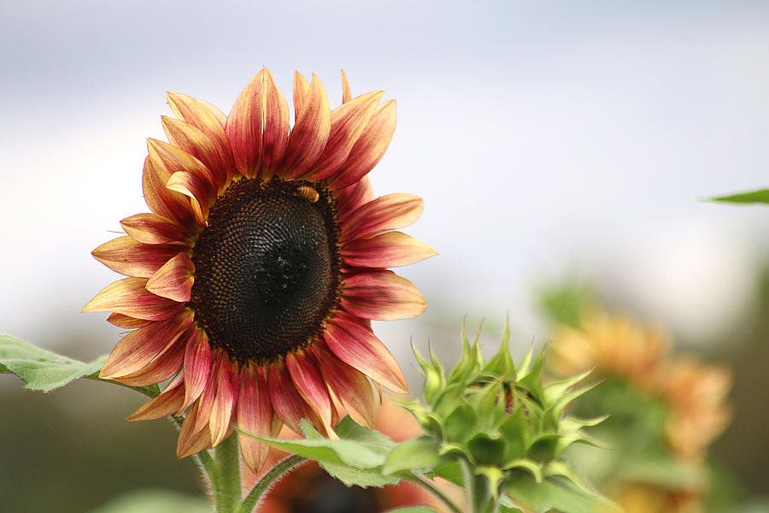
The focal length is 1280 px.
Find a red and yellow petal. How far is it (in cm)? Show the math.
Pixel: (273, 126)
Edge pixels: (269, 72), (271, 177)
Span in pixels = sqrt((271 - 269)**2 + (177 - 72)**2) = 105 px
Real span ~ 3.8 cm
Distance from the camera = focal length * real span / span in pixels = 1280 * 3.8 / 105 = 46.3 cm
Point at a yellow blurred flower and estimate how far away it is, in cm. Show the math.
Pixel: (609, 349)
Edge pixels: (552, 344), (666, 352)
Span in pixels = sqrt((666 - 552)**2 + (352 - 344)**2) = 114 px
Real span ~ 8.3 cm
Distance from the camera = focal length * real span / span in pixels = 1280 * 8.3 / 114 = 93.2 cm
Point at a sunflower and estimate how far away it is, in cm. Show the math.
Pixel: (261, 268)
Edge pixels: (214, 445), (313, 76)
Span in pixels = sqrt((313 - 214)**2 + (445 - 76)**2) = 382 px
Real span ~ 13.9 cm
Distance from the camera = focal length * real span / span in pixels = 1280 * 13.9 / 382 = 46.6 cm
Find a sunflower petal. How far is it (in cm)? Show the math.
Pixel: (247, 127)
Edge pixels: (243, 175), (257, 73)
Span in pixels = sqrt((257 - 243)**2 + (175 - 73)**2) = 103 px
Real span ~ 3.7 cm
Distance from the camera = focal length * real span / span in pixels = 1280 * 3.7 / 103 = 46.0 cm
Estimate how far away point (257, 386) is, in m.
0.466
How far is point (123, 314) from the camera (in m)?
0.433
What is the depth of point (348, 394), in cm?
47.1
